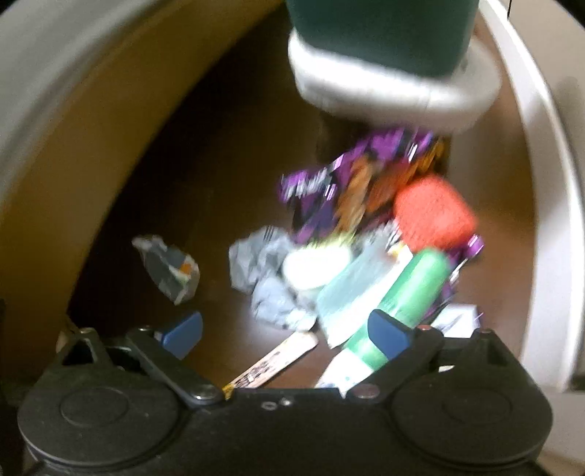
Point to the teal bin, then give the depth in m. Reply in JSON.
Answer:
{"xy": [380, 33], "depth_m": 0.179}

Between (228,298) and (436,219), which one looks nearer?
(436,219)

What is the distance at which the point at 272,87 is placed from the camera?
470mm

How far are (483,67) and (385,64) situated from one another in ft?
0.453

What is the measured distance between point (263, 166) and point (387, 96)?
9.23 inches

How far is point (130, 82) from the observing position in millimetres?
206

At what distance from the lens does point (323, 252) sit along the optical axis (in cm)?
30.0

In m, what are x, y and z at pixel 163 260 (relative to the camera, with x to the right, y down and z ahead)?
(-0.170, 0.014, 0.336)

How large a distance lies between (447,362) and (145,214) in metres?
0.480

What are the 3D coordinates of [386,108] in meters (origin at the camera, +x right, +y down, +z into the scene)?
(0.094, -0.138, 0.228)

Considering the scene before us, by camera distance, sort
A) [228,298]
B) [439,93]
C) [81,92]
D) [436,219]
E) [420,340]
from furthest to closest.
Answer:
1. [228,298]
2. [436,219]
3. [439,93]
4. [81,92]
5. [420,340]

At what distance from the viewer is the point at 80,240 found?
0.216 metres

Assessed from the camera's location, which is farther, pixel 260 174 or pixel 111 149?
pixel 260 174

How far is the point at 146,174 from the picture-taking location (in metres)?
0.460

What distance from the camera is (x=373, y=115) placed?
242 mm

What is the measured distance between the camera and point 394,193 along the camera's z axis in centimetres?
30.1

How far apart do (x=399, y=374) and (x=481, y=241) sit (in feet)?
1.020

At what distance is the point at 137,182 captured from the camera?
45.9 centimetres

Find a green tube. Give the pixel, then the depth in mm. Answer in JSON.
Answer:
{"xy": [409, 292], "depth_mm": 258}
